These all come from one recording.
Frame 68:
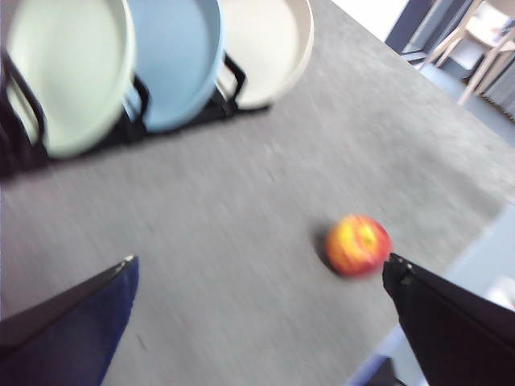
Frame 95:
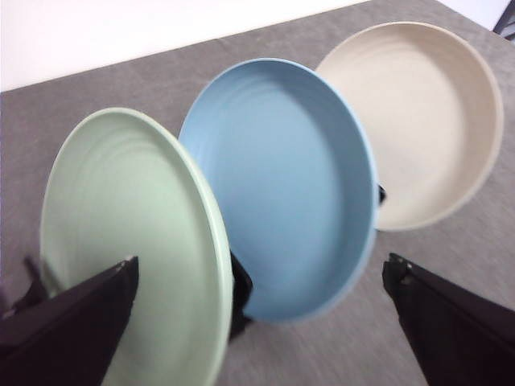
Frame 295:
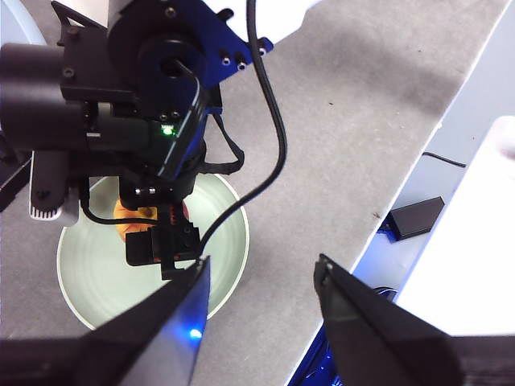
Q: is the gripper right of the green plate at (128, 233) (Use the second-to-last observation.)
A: Yes
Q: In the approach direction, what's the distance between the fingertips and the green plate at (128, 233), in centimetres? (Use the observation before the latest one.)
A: 11.4 centimetres
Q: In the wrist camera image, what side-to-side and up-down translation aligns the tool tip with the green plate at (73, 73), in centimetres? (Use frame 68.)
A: Left by 21.6 centimetres, up by 5.4 centimetres
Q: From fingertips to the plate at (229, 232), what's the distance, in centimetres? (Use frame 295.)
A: 28.3 centimetres
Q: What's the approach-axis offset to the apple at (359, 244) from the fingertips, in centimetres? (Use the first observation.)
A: 25.9 centimetres
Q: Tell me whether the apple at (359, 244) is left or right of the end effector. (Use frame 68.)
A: Right
